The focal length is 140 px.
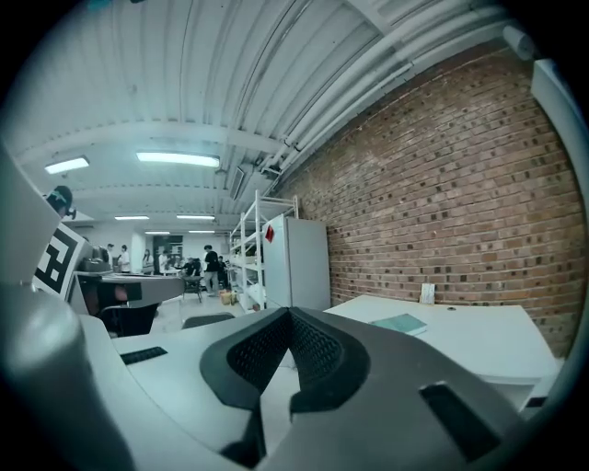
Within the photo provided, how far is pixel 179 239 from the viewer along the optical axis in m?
4.506

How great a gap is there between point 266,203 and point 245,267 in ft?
3.730

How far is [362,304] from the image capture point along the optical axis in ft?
3.074

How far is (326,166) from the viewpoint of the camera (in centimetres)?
153.7

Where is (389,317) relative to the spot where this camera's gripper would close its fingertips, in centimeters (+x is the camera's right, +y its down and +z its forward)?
(58.7, 41.1, 54.6)

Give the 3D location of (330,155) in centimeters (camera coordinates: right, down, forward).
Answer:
(46.8, -98.9, 146.7)

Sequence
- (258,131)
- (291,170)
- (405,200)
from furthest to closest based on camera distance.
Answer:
(291,170), (258,131), (405,200)

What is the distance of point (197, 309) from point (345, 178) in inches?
147.87

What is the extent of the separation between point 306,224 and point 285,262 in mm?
428

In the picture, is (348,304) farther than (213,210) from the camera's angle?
No

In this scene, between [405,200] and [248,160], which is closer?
[405,200]

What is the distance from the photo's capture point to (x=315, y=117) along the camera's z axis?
1.372m

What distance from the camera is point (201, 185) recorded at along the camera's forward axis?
2.787 metres

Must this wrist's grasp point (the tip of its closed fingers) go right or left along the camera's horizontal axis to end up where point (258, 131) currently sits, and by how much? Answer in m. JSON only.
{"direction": "left", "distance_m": 0.467}

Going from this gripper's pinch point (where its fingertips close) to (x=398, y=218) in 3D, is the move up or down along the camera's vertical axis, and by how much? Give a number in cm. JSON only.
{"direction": "up", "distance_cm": 21.0}

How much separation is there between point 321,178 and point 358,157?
1.756 feet

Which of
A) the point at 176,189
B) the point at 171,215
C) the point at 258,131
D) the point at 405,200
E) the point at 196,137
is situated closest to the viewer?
the point at 405,200

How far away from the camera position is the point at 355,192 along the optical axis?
1218 millimetres

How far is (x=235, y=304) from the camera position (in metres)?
2.965

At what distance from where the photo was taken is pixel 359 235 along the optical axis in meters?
1.198

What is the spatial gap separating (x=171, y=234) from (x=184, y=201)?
6.506 feet

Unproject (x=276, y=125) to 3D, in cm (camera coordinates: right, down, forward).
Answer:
(-20.5, -157.8, 160.1)

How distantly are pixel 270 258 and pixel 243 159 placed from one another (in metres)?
1.926

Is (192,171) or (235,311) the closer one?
(192,171)

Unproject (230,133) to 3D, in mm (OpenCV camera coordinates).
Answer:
(-810, -1407, 1500)

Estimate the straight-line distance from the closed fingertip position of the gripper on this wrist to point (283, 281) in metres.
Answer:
1.109

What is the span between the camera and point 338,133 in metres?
1.341
